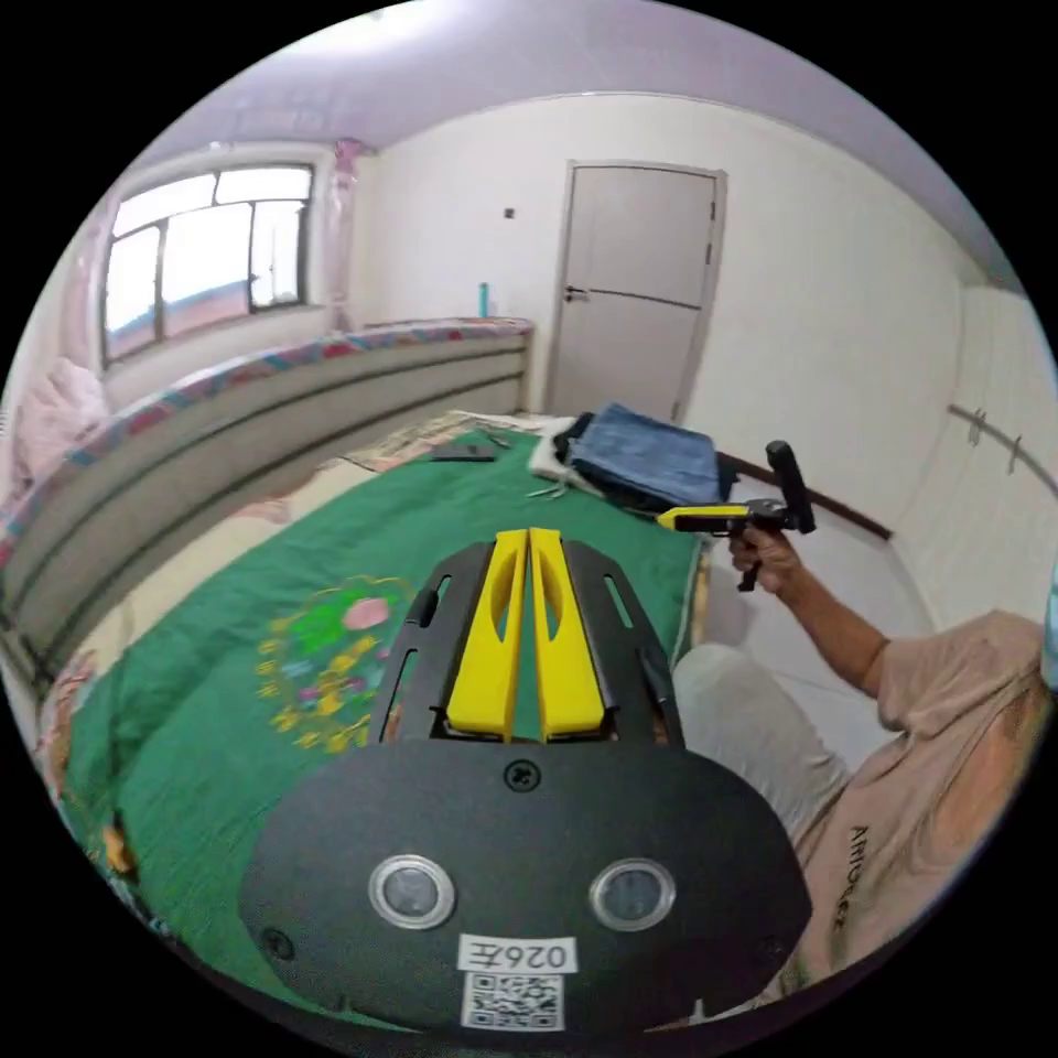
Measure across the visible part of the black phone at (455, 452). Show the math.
Physical size ≈ 18.5 cm
Edge pixels: (432, 452), (495, 452)
Apparent size = 495 - 432 = 63 px
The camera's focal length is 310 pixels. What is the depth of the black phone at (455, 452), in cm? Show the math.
Distance = focal length × physical size / apparent size = 310 × 18.5 / 63 = 91.0 cm
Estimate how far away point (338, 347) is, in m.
1.033
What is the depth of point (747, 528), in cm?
31.6
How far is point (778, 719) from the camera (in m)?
0.274
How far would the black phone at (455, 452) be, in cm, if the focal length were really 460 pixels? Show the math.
Distance = focal length × physical size / apparent size = 460 × 18.5 / 63 = 135.1 cm
